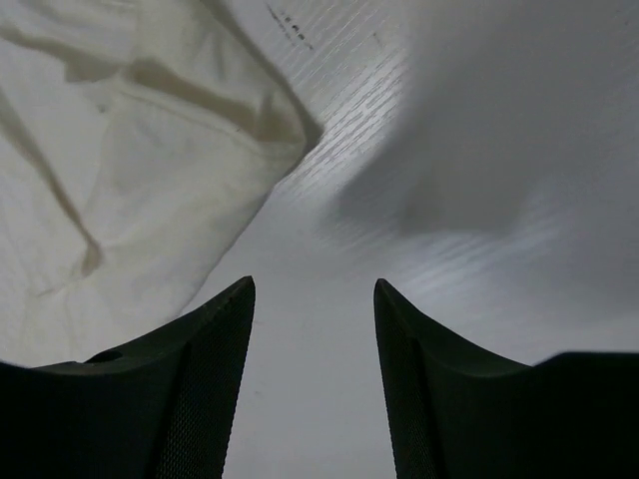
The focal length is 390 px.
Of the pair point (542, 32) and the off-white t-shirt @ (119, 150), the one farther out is the off-white t-shirt @ (119, 150).
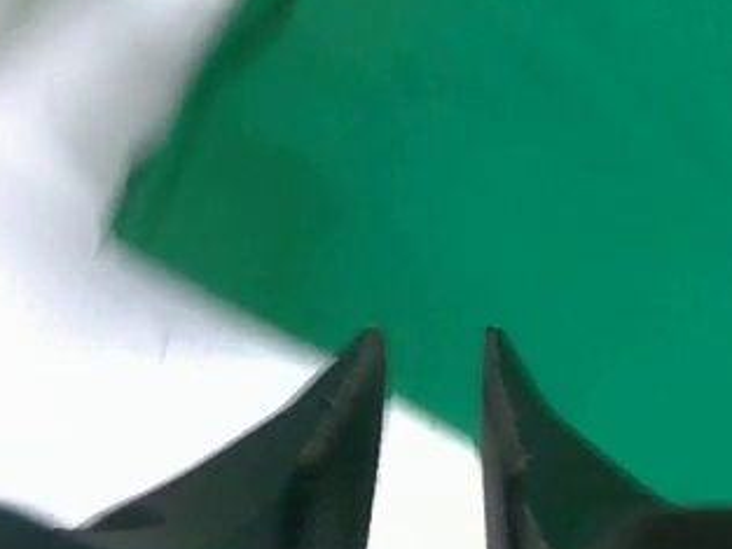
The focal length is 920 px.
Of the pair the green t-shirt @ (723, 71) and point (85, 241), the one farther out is the green t-shirt @ (723, 71).
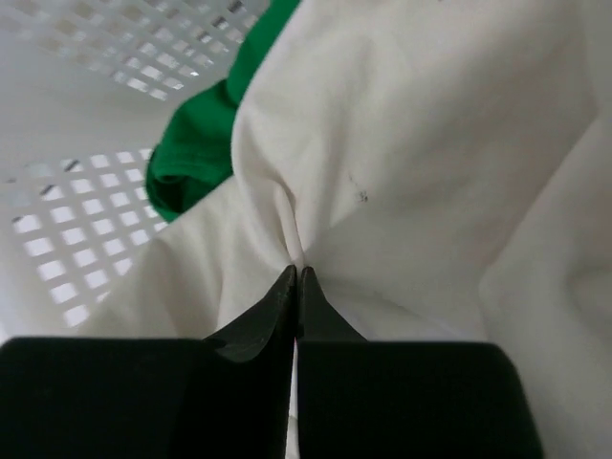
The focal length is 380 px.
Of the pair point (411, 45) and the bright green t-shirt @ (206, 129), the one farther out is the bright green t-shirt @ (206, 129).
